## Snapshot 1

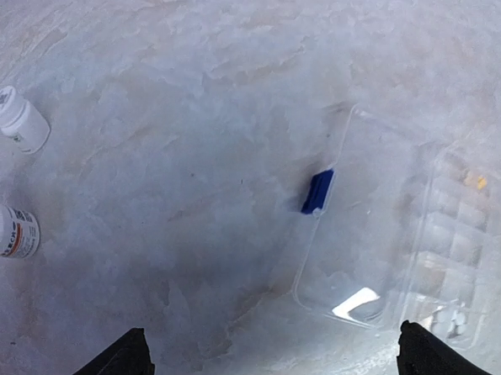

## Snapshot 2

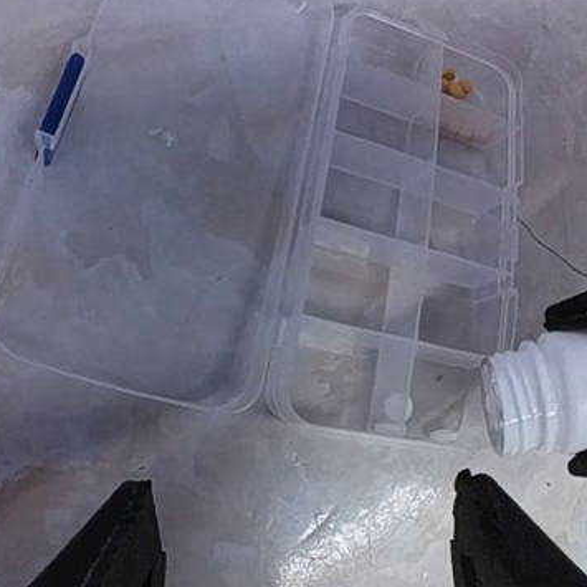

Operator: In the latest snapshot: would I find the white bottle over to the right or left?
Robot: right
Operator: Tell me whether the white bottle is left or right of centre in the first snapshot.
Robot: left
